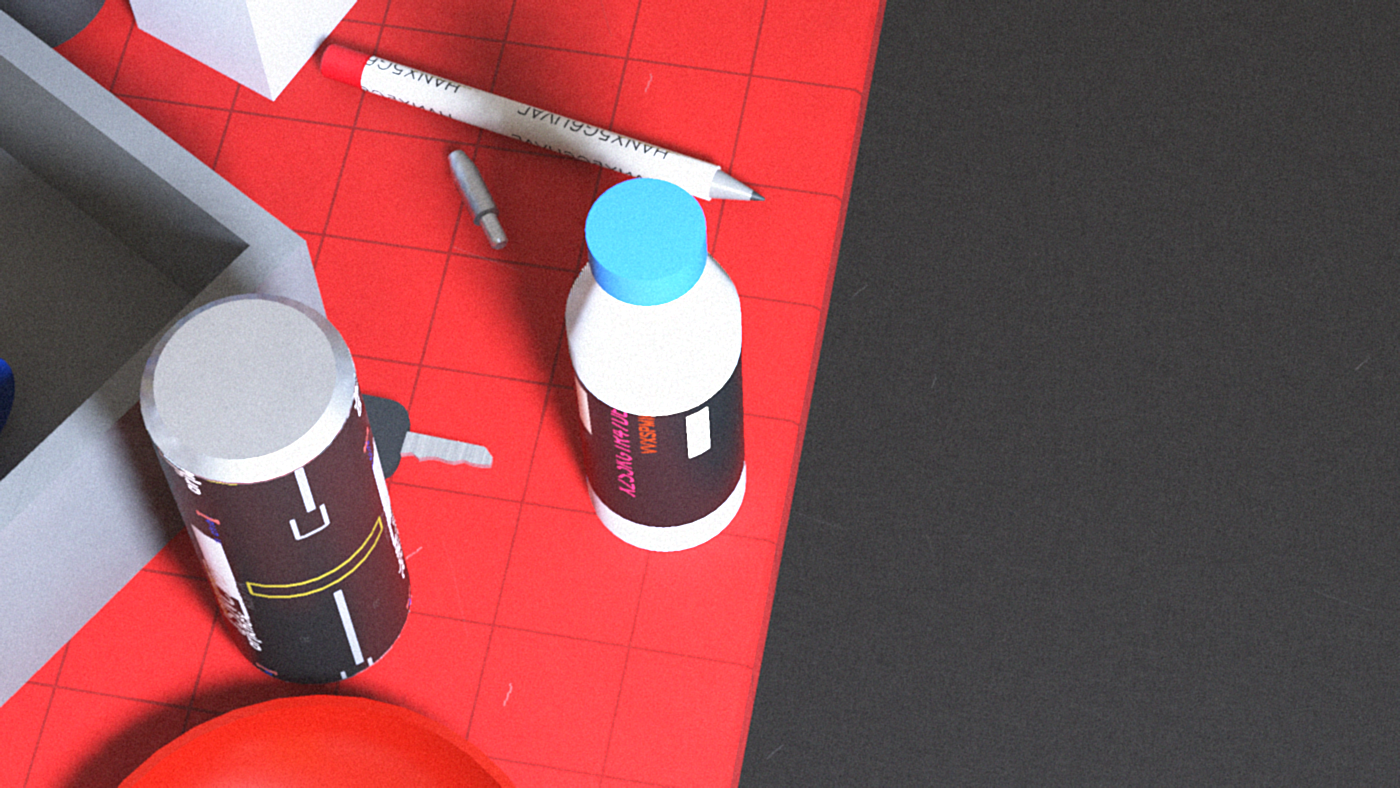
Q1. The plug located at (477, 198) is less than 2200 millimetres from camera, true?
A1. Yes.

Q2. Is the bottle located at (657, 369) further back in the scene than the point at (1275, 16)?
A2. No.

Q3. Kindly provide the distance between the bottle located at (657, 369) and the can located at (279, 485). Report lengths in mm. No need to be exact.
A3. 103 millimetres.

